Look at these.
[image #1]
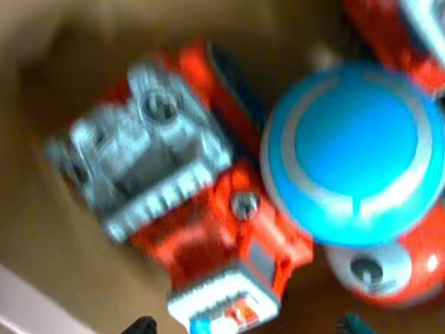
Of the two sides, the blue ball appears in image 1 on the right.
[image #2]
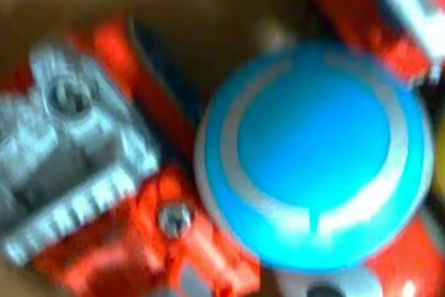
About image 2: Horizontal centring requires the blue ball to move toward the left.
